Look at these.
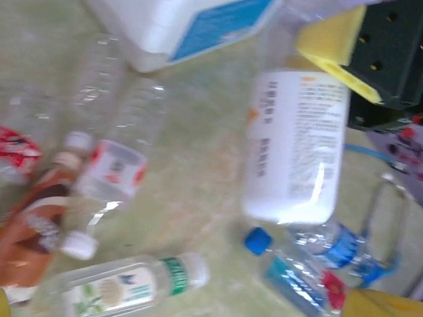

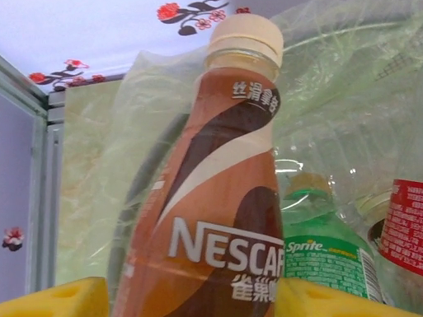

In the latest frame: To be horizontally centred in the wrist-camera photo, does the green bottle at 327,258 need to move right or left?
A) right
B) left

B) left

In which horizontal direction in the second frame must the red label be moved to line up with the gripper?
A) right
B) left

B) left

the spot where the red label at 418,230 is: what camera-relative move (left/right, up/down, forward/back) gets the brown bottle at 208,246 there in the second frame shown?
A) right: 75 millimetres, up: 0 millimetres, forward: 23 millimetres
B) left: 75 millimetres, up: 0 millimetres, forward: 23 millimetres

A) right: 75 millimetres, up: 0 millimetres, forward: 23 millimetres

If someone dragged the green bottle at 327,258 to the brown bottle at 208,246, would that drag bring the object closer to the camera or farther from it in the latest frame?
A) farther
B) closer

B) closer

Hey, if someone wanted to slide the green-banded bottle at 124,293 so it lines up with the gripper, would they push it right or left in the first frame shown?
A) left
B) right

B) right

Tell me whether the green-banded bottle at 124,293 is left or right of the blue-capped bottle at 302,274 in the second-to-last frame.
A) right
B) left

B) left

